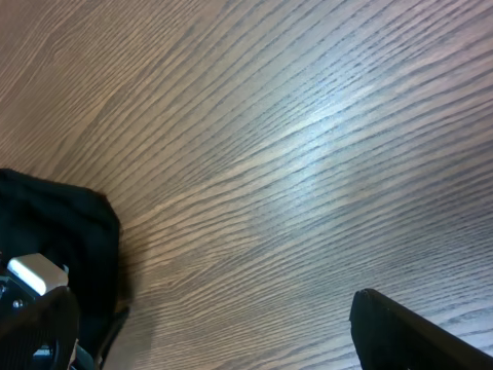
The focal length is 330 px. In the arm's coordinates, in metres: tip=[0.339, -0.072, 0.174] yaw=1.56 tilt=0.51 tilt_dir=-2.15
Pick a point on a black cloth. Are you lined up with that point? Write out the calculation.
Black cloth: at (30, 215)
Where the gripper would land: (315, 194)
Offset right in the picture ≈ -0.311 m
Offset up in the picture ≈ -0.048 m
Picture right, in the arm's axes = (cos(yaw), sin(yaw)) = (cos(1.56), sin(1.56)) = (0.011, 1.000)
Picture up, in the arm's axes = (-sin(yaw), cos(yaw)) = (-1.000, 0.011)
Move = offset right * picture right + offset up * picture up = -0.311 * (0.011, 1.000) + (-0.048) * (-1.000, 0.011) = (0.045, -0.312) m
Goal = tip + move = (0.339, -0.072) + (0.045, -0.312) = (0.384, -0.384) m
Distance to move = sqrt(0.045^2 + (-0.312)^2) = 0.315 m
Lined up (within 0.02 m)? 0.315 >= 0.02, so no
